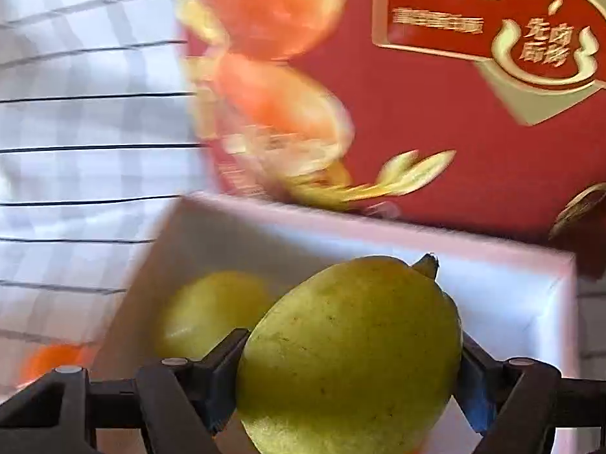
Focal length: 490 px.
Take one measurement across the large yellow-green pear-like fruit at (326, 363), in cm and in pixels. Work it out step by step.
Actual size ~ 5.0 cm
Endpoints: (240, 363), (459, 363)
Size in pixels = 459 - 240 = 219 px
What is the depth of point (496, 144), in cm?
18.5
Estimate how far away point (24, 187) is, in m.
0.287
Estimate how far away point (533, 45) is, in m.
0.152
